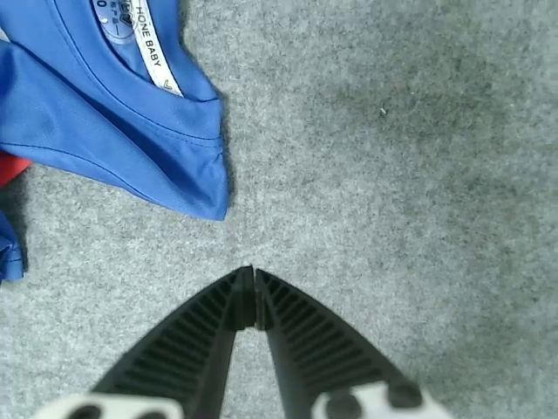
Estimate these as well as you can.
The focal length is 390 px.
At what distance from the camera does the blue shirt at 105,113 appear? Use a full sentence.
The image puts the blue shirt at 105,113 at a depth of 21 cm.
Estimate depth: the surface at 540,192. Use a full sentence.
The surface at 540,192 has a depth from the camera of 22 cm.
dist the surface at 540,192 to the blue shirt at 105,113? Use a full sentence.
The estimated distance from the blue shirt at 105,113 to the surface at 540,192 is 24 cm.
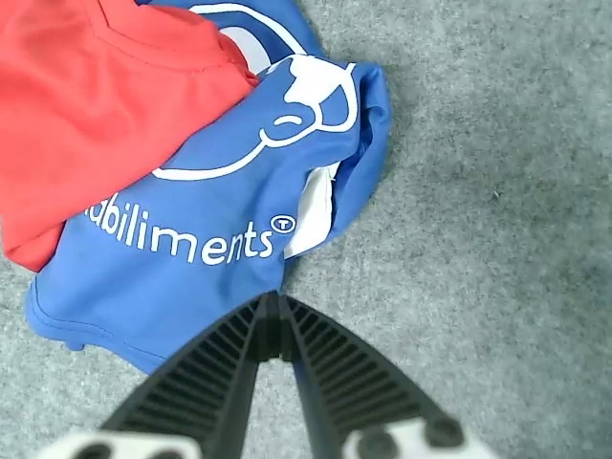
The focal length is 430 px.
At what distance from the camera does the surface at 96,199 appear? Use a full sentence.
The image puts the surface at 96,199 at a depth of 21 cm.
Estimate depth: the plain red shirt at 97,115. Use a full sentence.
The plain red shirt at 97,115 has a depth from the camera of 19 cm.
dist the surface at 415,218 to the plain red shirt at 97,115? Use a full sentence.
The estimated distance from the plain red shirt at 97,115 to the surface at 415,218 is 17 cm.
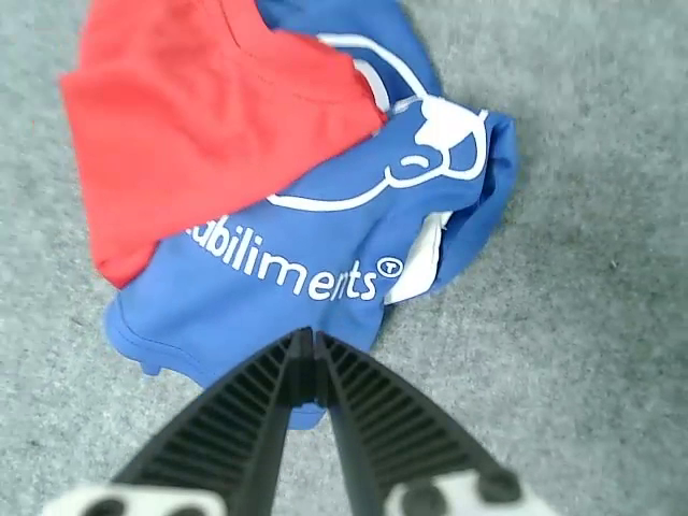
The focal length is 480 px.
At what distance from the camera does the surface at 131,40 appear? Use a full sentence.
The image puts the surface at 131,40 at a depth of 24 cm.
Estimate depth: the red shirt at 204,117. Use a full sentence.
The red shirt at 204,117 has a depth from the camera of 22 cm.
dist the surface at 84,163 to the red shirt at 204,117? Use a full sentence.
The estimated distance from the red shirt at 204,117 to the surface at 84,163 is 11 cm.
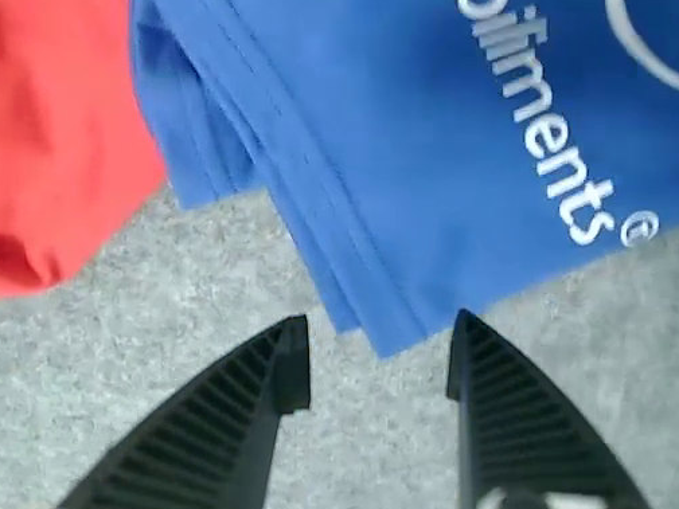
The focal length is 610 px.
At what distance from the camera does the crumpled red shirt at 11,108 appear? Use a full sentence.
The image puts the crumpled red shirt at 11,108 at a depth of 20 cm.
Estimate depth: the surface at 291,347. Use a full sentence.
The surface at 291,347 has a depth from the camera of 12 cm.
dist the surface at 291,347 to the crumpled red shirt at 11,108? Use a full sentence.
The estimated distance from the crumpled red shirt at 11,108 to the surface at 291,347 is 14 cm.
